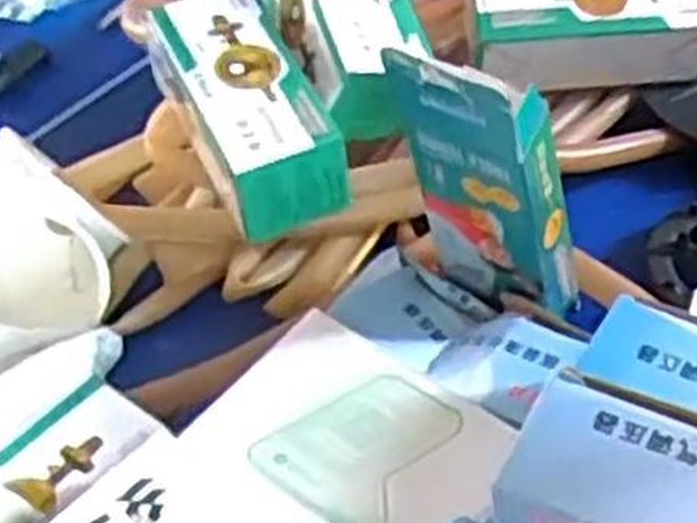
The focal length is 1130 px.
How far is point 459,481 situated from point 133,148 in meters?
0.39

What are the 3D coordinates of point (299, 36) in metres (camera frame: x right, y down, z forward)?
(-0.031, -0.161, 0.838)

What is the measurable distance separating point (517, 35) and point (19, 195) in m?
0.36

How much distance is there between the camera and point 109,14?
1087mm

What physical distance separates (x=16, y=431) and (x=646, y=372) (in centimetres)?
37.5

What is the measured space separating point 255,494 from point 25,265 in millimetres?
292

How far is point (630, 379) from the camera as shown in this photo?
596mm

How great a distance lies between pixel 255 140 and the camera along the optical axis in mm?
760

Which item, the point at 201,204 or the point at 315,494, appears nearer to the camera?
the point at 315,494

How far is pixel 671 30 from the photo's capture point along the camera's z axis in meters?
0.82

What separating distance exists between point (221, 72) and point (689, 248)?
0.35 meters

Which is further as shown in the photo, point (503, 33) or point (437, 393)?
point (503, 33)

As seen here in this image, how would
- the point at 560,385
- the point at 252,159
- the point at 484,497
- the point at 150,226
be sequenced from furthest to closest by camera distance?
the point at 150,226 > the point at 252,159 > the point at 484,497 > the point at 560,385

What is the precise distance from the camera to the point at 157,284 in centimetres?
84.8

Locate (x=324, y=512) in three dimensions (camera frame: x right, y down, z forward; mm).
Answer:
(-10, 136, 631)

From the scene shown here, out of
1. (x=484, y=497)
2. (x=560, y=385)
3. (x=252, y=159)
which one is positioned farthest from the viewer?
(x=252, y=159)

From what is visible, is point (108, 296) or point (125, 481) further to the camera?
point (108, 296)

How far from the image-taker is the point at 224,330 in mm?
826

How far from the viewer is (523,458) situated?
489 millimetres

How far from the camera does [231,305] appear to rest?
82.6 centimetres

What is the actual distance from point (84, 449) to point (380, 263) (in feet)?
0.70

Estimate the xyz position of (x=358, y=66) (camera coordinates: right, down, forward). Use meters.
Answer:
(0.010, -0.136, 0.808)

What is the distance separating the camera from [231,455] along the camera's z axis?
2.163 ft
